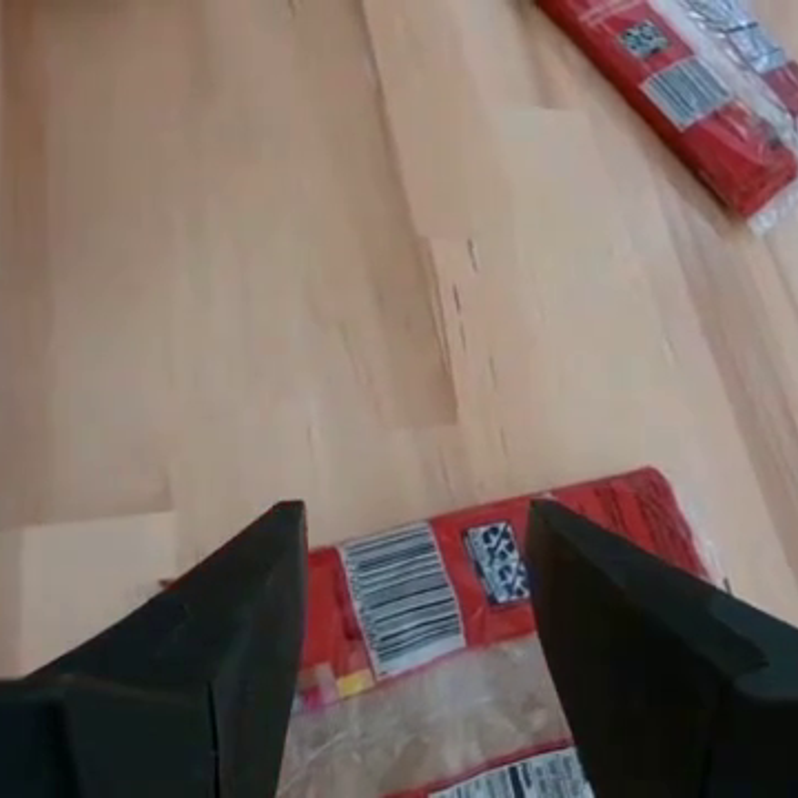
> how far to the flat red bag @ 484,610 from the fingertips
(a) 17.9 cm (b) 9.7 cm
b
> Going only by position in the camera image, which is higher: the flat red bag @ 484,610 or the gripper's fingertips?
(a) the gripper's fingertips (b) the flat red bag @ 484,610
a
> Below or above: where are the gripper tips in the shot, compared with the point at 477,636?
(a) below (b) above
b
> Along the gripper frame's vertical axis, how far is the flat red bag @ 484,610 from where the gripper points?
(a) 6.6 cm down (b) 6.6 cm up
a
